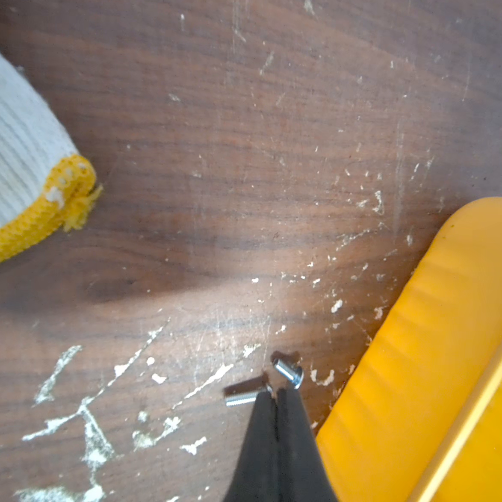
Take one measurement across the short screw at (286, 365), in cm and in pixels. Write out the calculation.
Real span ~ 1.7 cm
Endpoints: (278, 357), (301, 381)
Span in pixels = sqrt((301 - 278)**2 + (381 - 357)**2) = 33 px
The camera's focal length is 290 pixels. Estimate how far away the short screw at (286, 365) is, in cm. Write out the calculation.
Depth = focal length * real span / span in pixels = 290 * 1.7 / 33 = 14.9 cm
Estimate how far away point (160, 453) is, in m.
0.135
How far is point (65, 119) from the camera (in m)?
0.094
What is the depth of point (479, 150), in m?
0.171
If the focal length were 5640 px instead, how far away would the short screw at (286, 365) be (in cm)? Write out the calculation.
Depth = focal length * real span / span in pixels = 5640 * 1.7 / 33 = 290.5 cm
